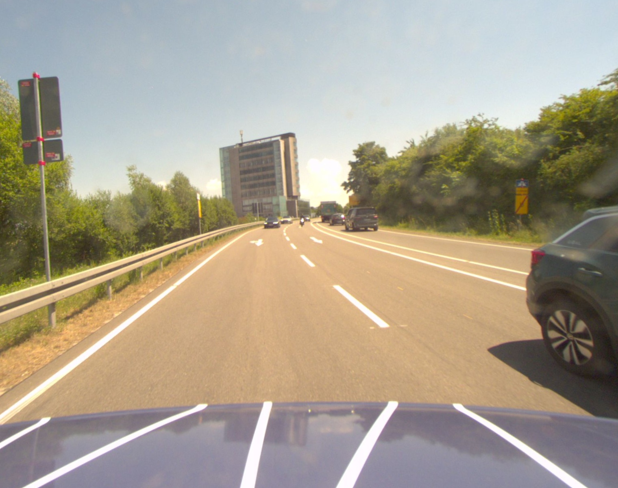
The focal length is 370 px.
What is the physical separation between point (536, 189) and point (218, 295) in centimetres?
1990

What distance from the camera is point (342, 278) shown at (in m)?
9.53

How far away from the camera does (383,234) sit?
25.1 metres

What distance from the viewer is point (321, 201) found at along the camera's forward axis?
6100cm

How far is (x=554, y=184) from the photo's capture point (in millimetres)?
17988

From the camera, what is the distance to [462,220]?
1028 inches

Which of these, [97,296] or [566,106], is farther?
[566,106]

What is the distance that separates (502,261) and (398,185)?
3866 cm

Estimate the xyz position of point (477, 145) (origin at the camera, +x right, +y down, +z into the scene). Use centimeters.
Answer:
(1161, -696, 2704)

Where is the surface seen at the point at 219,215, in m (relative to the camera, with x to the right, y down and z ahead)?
(-16.48, -5.18, 65.17)

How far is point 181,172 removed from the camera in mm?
49620

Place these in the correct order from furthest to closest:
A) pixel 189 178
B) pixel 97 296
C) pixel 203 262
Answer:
pixel 189 178 > pixel 203 262 > pixel 97 296

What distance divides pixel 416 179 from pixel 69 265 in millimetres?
31227

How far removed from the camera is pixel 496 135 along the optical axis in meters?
25.7

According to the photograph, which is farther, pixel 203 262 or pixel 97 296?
pixel 203 262

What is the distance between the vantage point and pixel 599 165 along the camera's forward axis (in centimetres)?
1681

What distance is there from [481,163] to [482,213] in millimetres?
3430

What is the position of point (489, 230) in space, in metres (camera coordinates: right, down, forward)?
(2.24, -0.19, 4.99)

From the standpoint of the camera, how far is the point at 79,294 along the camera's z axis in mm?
5706

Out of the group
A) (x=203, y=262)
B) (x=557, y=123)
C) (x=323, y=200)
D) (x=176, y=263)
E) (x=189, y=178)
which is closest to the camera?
(x=176, y=263)

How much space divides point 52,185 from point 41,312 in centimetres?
1699

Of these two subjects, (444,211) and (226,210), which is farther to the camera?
(226,210)

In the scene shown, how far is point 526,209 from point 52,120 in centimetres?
1924
